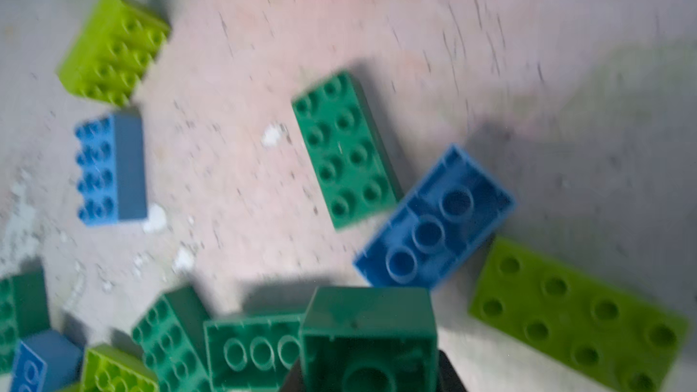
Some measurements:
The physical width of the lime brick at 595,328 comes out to 3.0cm.
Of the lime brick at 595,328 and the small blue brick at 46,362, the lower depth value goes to the lime brick.
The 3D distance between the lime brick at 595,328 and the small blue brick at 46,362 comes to 31.0cm.
